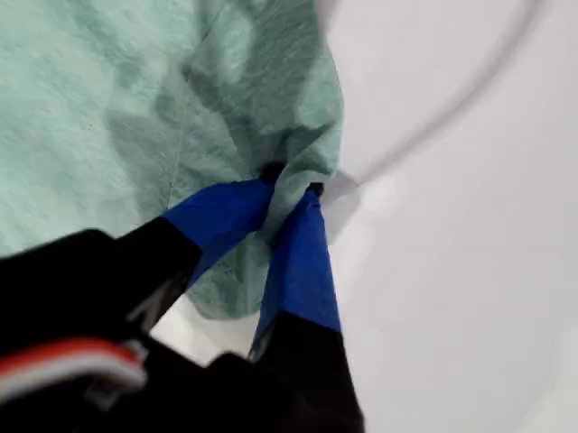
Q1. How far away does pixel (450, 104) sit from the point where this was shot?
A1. around 168 mm

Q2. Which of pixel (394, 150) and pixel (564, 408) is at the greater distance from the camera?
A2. pixel (564, 408)

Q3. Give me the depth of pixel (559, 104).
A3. around 159 mm

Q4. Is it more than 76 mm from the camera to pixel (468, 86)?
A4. yes

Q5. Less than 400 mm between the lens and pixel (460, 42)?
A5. yes

